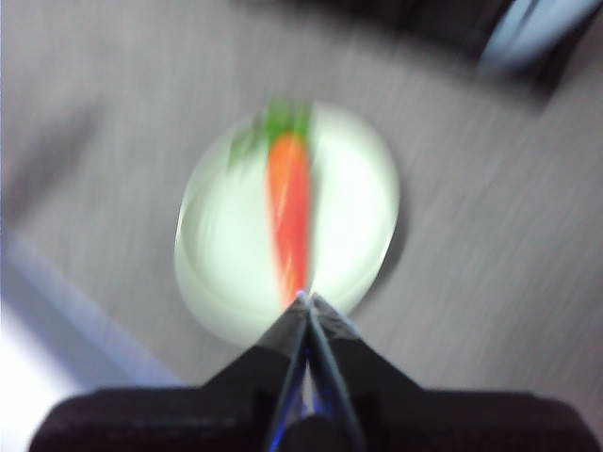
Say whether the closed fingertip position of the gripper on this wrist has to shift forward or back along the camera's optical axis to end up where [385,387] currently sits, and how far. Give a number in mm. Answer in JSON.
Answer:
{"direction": "back", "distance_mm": 54}

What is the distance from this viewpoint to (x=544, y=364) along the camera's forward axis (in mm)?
308

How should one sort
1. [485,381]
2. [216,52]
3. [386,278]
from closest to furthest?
[485,381]
[386,278]
[216,52]

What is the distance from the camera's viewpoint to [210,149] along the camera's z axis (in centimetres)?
45.3

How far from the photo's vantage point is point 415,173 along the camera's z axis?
395 mm

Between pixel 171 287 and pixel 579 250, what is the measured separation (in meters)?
0.35

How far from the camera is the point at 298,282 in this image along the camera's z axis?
35.6 cm

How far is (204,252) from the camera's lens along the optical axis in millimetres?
399

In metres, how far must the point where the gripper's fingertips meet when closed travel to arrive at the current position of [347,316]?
0.23

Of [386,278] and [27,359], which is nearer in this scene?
[386,278]

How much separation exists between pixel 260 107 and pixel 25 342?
12.76 inches

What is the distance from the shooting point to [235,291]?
0.38m

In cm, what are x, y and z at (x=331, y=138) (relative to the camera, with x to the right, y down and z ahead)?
(2.2, -8.7, 43.1)

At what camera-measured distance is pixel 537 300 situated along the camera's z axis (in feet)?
1.07

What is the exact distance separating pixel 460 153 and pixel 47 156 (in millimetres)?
453

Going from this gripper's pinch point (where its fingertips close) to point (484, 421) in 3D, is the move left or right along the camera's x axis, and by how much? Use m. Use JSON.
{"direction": "right", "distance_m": 0.022}

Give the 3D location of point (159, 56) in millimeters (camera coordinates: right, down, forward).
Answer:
(-185, -210, 530)

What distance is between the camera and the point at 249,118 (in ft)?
1.52

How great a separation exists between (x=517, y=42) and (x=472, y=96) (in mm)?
83

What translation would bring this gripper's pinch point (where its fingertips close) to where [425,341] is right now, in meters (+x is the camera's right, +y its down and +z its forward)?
(0.090, 0.065, 0.197)

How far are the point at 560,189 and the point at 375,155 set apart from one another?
6.32 inches

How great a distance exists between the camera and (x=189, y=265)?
398mm

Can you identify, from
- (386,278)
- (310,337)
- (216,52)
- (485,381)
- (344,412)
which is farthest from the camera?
(216,52)

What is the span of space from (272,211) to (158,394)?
1.070ft

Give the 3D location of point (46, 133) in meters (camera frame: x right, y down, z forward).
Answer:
(-0.314, -0.110, 0.511)

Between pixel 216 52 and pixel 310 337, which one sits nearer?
pixel 310 337

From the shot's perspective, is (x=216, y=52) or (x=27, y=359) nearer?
(x=27, y=359)
